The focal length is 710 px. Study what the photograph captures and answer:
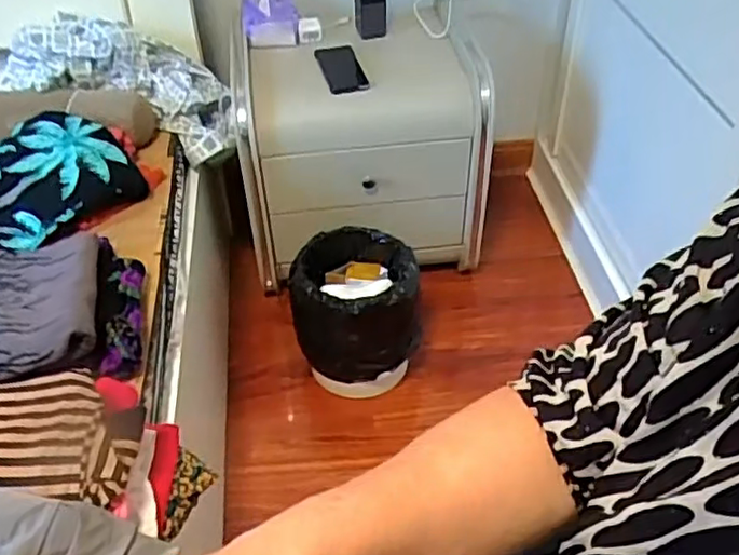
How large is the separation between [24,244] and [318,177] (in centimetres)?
55.6

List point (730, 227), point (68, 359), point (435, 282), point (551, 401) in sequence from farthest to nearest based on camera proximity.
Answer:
point (435, 282)
point (68, 359)
point (551, 401)
point (730, 227)

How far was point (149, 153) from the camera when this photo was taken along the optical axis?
4.171 ft

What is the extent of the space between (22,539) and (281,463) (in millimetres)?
718

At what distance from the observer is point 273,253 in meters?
1.51

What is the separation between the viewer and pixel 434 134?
5.065 ft

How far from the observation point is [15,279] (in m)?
0.93

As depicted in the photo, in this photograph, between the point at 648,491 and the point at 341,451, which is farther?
the point at 341,451

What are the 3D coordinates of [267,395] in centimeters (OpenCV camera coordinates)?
(-20.7, 23.8, 141.9)

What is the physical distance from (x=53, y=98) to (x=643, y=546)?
1.32m

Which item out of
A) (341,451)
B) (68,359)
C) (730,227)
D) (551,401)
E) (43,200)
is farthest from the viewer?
(341,451)

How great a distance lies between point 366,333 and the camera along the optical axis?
4.127 ft

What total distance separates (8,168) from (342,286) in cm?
58.5

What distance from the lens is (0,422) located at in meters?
0.67

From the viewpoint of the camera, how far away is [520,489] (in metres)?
0.37

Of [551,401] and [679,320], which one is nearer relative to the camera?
[679,320]

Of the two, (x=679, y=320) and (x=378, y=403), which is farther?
(x=378, y=403)

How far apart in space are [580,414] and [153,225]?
0.92 metres

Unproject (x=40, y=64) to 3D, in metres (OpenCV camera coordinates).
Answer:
(-0.632, -0.407, 1.371)

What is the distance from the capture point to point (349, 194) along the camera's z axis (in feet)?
4.66

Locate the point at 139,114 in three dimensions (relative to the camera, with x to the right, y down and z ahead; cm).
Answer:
(-44.6, -31.3, 138.3)

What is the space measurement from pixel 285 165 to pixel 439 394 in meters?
0.54

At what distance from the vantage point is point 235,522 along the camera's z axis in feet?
3.85
